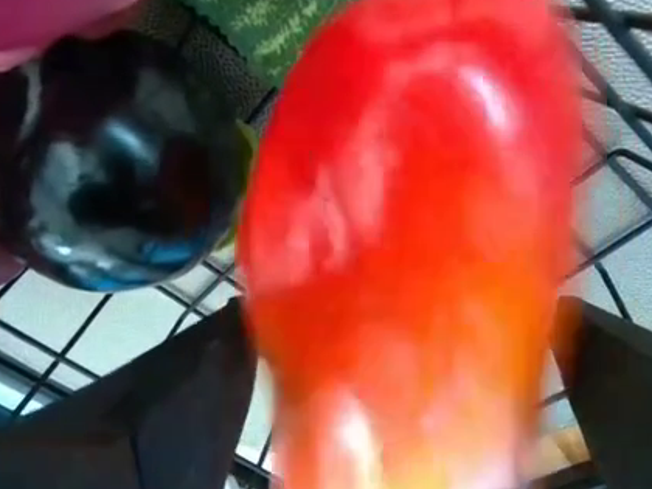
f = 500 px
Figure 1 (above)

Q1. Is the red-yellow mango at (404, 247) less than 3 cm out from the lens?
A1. no

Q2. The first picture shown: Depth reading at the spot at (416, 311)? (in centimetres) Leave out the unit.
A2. 8.1

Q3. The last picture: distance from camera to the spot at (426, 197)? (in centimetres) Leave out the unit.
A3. 7.9

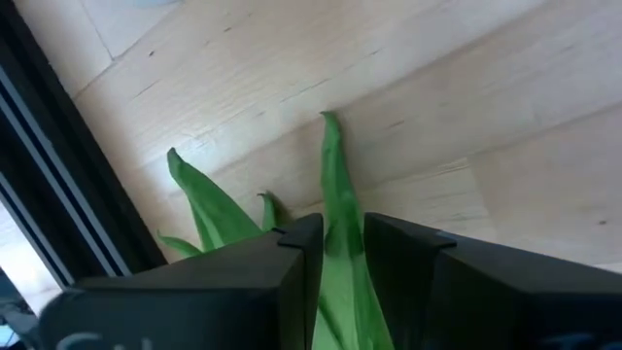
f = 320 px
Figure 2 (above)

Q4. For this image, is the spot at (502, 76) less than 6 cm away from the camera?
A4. no

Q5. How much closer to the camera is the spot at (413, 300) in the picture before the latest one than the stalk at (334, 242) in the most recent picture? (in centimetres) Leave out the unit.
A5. 3.5

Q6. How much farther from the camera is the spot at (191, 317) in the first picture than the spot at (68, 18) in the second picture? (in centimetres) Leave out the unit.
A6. 8.3

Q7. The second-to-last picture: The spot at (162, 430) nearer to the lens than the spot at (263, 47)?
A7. yes

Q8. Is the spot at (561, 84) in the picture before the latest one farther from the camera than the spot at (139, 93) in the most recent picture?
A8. no

